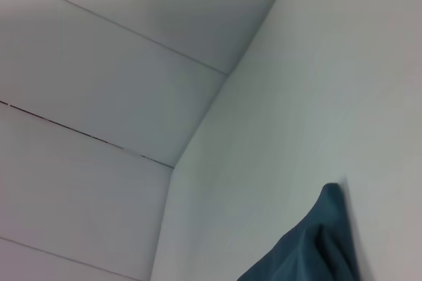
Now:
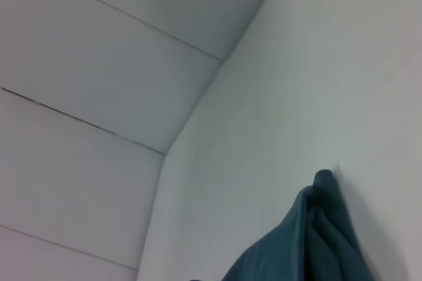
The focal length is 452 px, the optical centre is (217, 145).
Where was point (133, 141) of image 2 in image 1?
[140, 155]
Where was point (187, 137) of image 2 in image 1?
[193, 150]
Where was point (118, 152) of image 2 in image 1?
[125, 166]
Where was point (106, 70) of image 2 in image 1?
[113, 86]
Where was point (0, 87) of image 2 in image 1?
[8, 105]
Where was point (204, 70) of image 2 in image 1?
[209, 83]
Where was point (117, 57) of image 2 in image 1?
[123, 72]
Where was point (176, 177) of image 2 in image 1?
[184, 190]
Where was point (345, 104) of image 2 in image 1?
[349, 117]
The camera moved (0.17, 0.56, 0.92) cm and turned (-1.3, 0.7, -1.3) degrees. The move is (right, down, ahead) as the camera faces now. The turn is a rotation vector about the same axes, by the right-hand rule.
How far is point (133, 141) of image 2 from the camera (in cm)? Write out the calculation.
Same point in image 1: (140, 155)
Lens distortion: small
Without the rotation = (140, 155) rotated by (1.3, -0.7, 1.3) degrees = (134, 143)
Disparity in y = 143 - 141 = 2 px, too small to triangulate
Depth ≈ 130.1 cm
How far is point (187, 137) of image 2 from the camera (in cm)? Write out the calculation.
Same point in image 1: (193, 150)
Lens distortion: small
Without the rotation = (193, 150) rotated by (1.3, -0.7, 1.3) degrees = (187, 139)
Disparity in y = 139 - 137 = 2 px, too small to triangulate
Depth ≈ 116.3 cm
